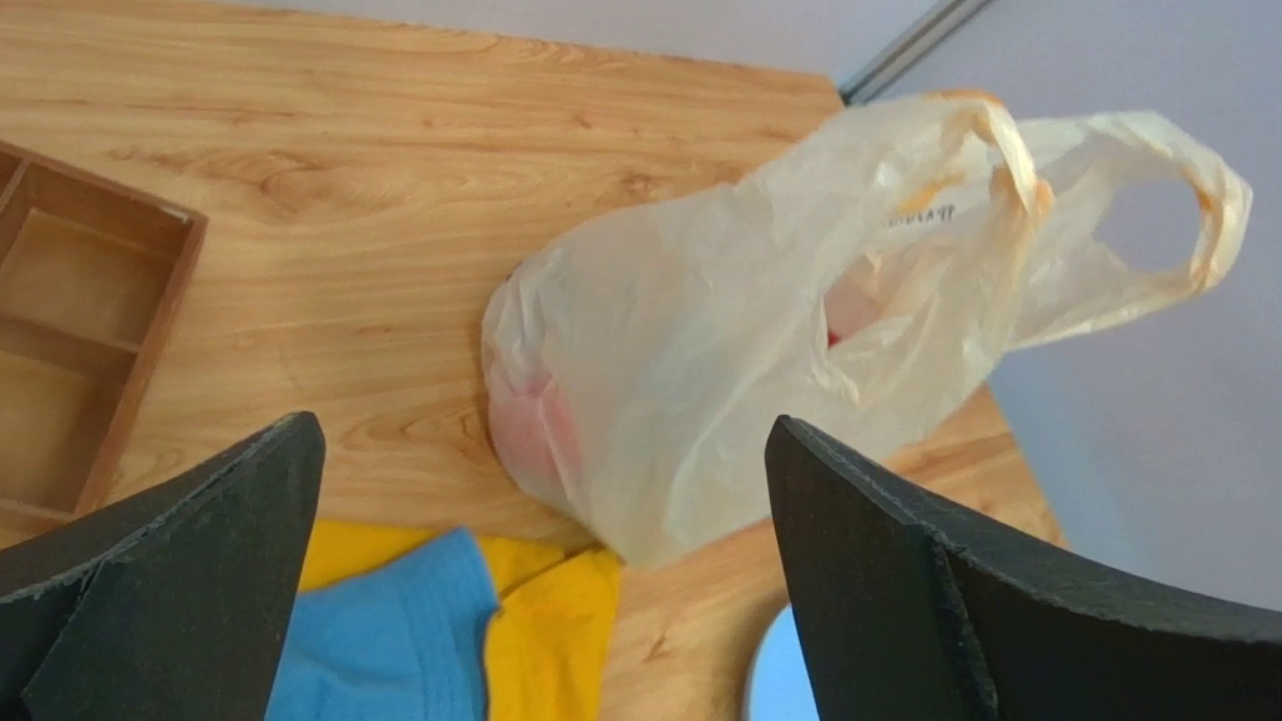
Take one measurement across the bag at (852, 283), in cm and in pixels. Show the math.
Actual span: about 41.3 cm
Endpoints: (499, 456), (1175, 126)
Span in pixels = sqrt((1175 - 499)^2 + (456 - 126)^2) = 752 px
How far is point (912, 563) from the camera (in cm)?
9.1
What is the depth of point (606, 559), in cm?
49.9
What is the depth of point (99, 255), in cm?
44.3
